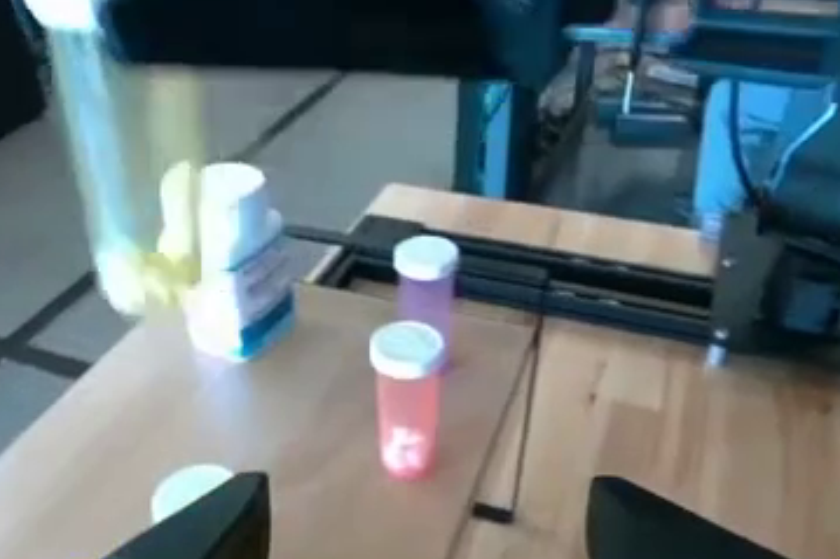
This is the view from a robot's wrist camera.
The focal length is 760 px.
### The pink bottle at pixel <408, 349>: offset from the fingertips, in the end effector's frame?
0.001 meters to the right; 0.028 meters down; 0.166 meters forward

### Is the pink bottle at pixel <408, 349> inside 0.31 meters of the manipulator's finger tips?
yes

